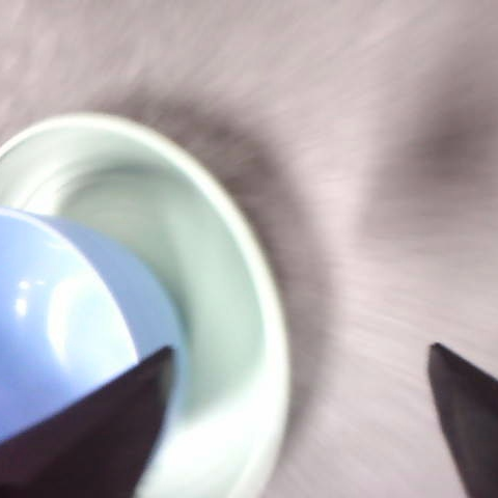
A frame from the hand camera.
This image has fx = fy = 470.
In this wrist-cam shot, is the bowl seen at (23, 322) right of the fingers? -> No.
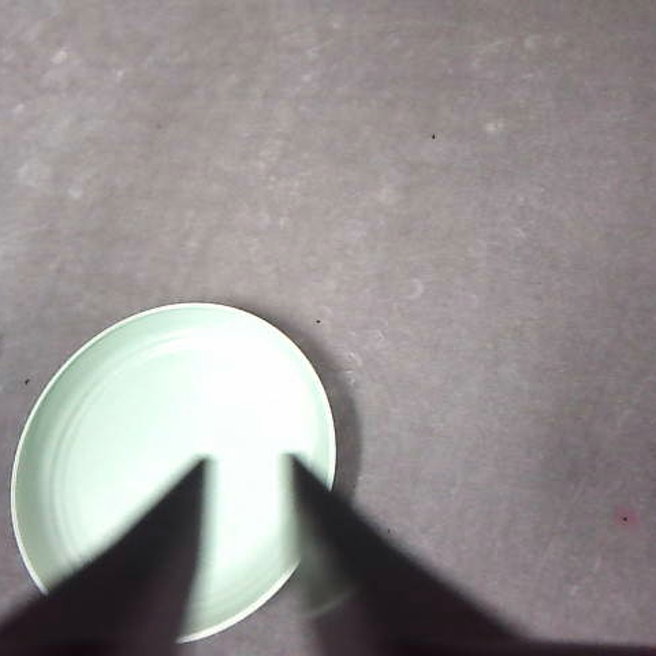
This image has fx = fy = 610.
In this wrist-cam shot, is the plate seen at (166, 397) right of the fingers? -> No.
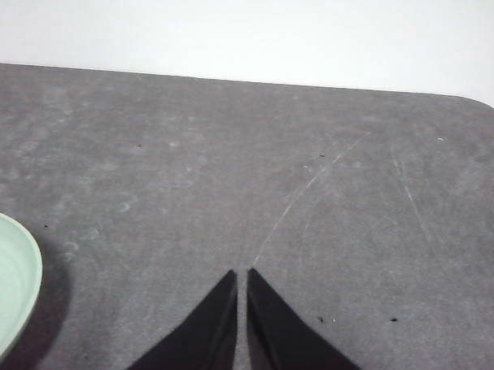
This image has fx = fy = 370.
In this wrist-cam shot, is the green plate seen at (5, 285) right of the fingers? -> No.
